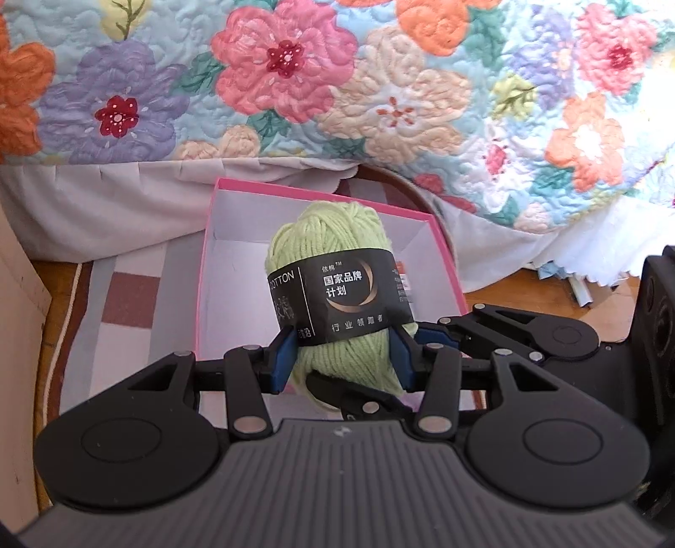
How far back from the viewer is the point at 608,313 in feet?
2.612

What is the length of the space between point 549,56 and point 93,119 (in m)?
0.481

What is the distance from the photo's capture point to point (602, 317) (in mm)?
757

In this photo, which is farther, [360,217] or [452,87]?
[452,87]

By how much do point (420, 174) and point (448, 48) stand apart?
0.574 feet

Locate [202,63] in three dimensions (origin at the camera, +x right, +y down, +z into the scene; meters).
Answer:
(-0.145, -0.207, 0.261)

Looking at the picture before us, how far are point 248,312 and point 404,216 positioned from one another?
0.234 m

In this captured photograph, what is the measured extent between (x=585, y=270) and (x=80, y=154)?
0.894m

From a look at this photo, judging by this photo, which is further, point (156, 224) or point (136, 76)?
point (156, 224)

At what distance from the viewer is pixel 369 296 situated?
14.9 cm

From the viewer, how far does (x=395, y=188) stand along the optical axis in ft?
1.417

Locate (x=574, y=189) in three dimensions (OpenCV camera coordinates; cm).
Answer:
(34.8, -10.5, 36.5)

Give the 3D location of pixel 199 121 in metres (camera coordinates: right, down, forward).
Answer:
(-0.157, -0.155, 0.302)

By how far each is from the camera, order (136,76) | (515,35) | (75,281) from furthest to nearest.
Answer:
1. (75,281)
2. (515,35)
3. (136,76)

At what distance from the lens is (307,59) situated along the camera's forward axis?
28.1 cm

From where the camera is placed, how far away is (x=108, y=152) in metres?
0.245

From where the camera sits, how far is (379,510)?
39mm

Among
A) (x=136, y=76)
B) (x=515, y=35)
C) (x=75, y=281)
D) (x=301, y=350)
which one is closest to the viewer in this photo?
(x=301, y=350)

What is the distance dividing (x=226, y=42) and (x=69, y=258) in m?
0.315

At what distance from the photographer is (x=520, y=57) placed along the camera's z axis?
0.834 feet

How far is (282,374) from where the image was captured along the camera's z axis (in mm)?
108

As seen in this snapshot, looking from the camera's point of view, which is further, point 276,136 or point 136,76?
point 276,136

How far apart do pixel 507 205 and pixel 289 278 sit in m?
0.374
